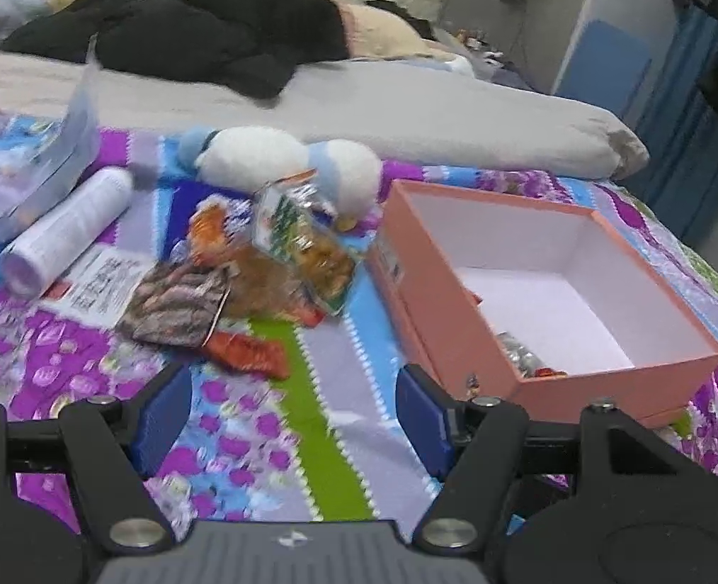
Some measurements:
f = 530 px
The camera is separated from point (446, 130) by 93 centimetres.
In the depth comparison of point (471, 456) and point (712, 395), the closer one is point (471, 456).
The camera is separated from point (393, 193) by 59 centimetres.
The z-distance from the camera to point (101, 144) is 60 centimetres.
